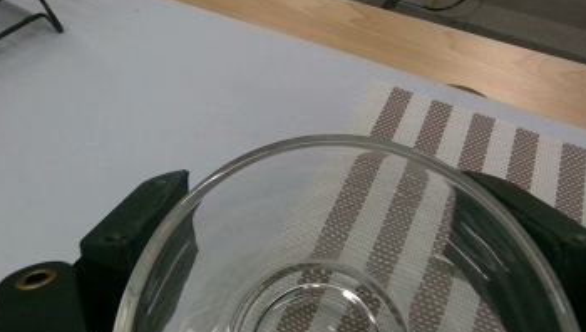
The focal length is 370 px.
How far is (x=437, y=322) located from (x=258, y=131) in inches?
4.80

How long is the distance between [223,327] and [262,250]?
26 millimetres

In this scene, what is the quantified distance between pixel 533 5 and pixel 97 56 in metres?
1.543

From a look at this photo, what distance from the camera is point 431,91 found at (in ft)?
0.671

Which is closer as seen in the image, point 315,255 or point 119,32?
point 315,255

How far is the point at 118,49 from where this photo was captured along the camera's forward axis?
231 millimetres

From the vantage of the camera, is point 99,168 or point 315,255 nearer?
point 315,255

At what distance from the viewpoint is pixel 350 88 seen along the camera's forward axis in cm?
20.9

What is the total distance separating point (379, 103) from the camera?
7.90 inches

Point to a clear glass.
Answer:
[340, 277]

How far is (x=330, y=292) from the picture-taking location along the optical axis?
0.410ft

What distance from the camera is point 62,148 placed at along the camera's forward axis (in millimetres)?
188

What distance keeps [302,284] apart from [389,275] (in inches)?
1.17

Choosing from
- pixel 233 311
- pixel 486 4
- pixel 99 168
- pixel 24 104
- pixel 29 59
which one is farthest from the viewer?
pixel 486 4

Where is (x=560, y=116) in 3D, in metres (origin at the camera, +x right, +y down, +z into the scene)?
(0.163, -0.030, 0.220)

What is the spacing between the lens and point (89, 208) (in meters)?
0.168

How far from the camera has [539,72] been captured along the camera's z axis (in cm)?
24.1

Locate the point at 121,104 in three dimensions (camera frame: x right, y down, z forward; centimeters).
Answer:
(-9.6, -3.4, 20.4)
